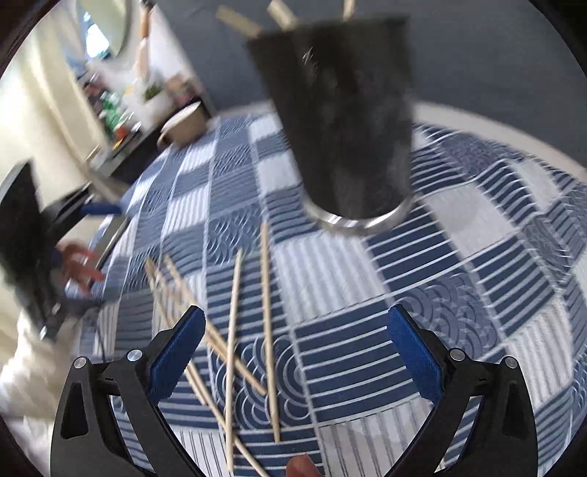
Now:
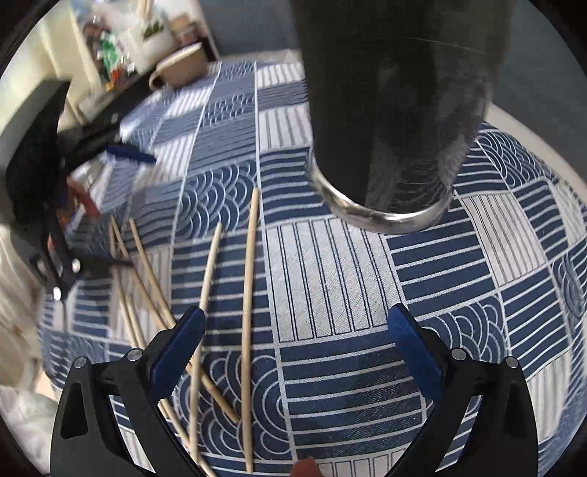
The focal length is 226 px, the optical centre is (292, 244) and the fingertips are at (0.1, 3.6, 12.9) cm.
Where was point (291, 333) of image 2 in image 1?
[300, 316]
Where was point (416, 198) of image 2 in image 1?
[379, 205]
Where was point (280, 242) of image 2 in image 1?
[286, 256]
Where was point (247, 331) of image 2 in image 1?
[267, 321]
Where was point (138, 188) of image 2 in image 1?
[166, 233]
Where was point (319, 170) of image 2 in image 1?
[309, 198]
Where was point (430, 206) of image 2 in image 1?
[394, 208]
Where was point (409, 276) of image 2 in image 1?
[386, 262]
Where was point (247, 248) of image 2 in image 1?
[262, 264]
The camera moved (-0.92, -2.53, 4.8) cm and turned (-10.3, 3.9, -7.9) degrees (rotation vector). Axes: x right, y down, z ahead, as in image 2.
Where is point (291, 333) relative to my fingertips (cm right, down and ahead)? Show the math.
Same point in image 1: (300, 316)
Lens distortion: small
With the camera's turn undone = (300, 316) rotated by (10.3, -3.9, 7.9) degrees = (278, 273)
Shift in y = 273 - 333 = -60 px
Pixels from centre = 273 - 244 = 29 px
Depth = (focal length * move down - pixels from centre * move ahead) / shift = (226 * (-2.53) - 29 * 4.8) / (-60) = (-571.78 - 139.2) / (-60) = -710.98 / (-60) = 11.8 cm
Right of the camera ~ -0.1 cm
Down from the camera ~ 4.9 cm
From the fingertips = (right, down, depth) - fingertips = (-0.1, 4.9, 11.8) - (0.1, 3.6, 12.9) = (-0.2, 1.3, -1.1) cm
Would the fingertips close on that exact spot? yes
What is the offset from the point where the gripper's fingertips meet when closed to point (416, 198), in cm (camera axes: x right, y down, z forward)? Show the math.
Same point in image 1: (379, 205)
Lens distortion: too large to triangulate
Estimated depth ~ 11.1 cm
Right of the camera ~ 6.9 cm
Down from the camera ~ -2.6 cm
From the fingertips = (right, down, depth) - fingertips = (6.9, -2.6, 11.1) - (0.1, 3.6, 12.9) = (6.8, -6.2, -1.8) cm
Would the fingertips close on that exact spot? no
